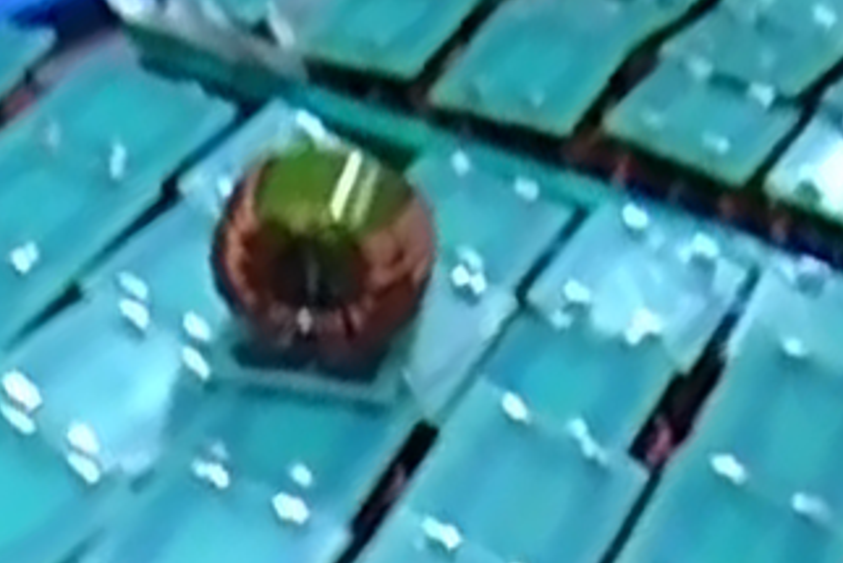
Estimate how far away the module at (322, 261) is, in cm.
47.6
